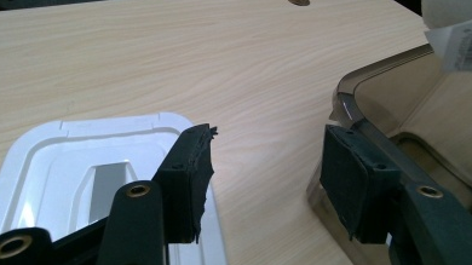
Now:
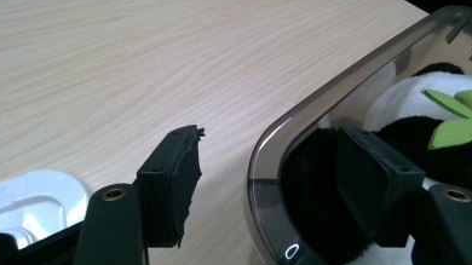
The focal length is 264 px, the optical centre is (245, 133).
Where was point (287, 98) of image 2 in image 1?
hidden
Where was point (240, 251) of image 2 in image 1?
[297, 188]
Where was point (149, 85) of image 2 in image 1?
[234, 71]
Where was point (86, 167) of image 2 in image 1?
[192, 118]
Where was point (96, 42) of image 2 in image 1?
[196, 38]
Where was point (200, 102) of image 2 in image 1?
[271, 88]
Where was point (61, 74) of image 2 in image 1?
[173, 56]
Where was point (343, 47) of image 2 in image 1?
hidden
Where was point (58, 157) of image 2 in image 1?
[174, 109]
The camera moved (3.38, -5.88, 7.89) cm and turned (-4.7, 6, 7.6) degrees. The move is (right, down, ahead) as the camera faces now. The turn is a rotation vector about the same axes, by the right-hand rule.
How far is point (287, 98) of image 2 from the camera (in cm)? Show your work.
In image 1: hidden, so can't triangulate
Depth ≈ 28.9 cm
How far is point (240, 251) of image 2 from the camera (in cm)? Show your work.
In image 1: (297, 188)
Lens distortion: small
Corrected for the turn = (297, 188) rotated by (4.7, -6, -7.6) degrees = (274, 160)
Shift in y = 160 − 251 = -91 px
Pixels from centre = 160 − 133 = 27 px
Depth = (focal length × move down − pixels from centre × move ahead) / shift = (264 × (-5.88) − 27 × 7.89) / (-91) = (-1552.32 − 213.03) / (-91) = -1765.35 / (-91) = 19.4 cm
